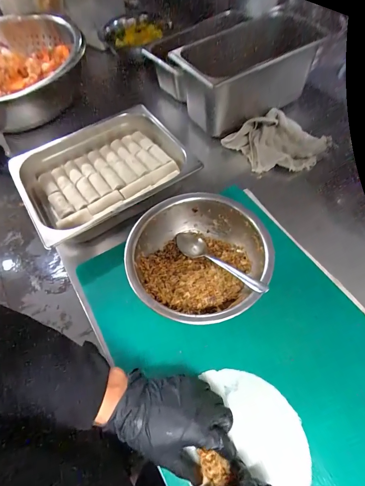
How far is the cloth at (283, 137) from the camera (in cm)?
63.3
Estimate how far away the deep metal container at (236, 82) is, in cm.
65.8
